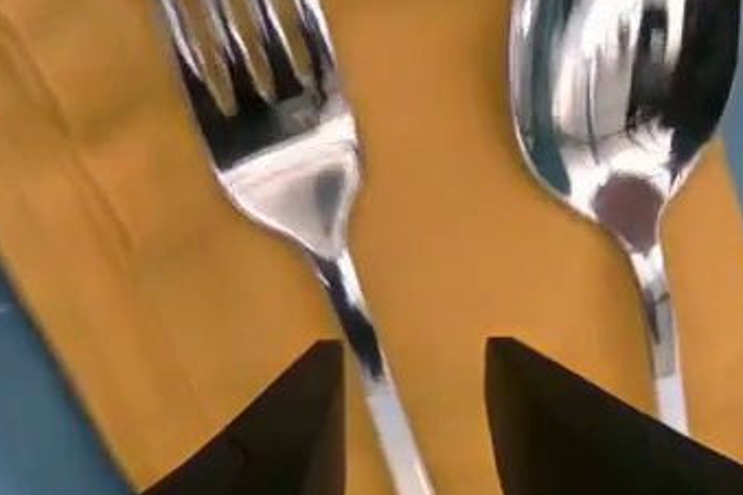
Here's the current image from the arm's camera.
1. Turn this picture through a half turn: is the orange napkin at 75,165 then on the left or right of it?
right
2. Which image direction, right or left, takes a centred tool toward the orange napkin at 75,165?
left
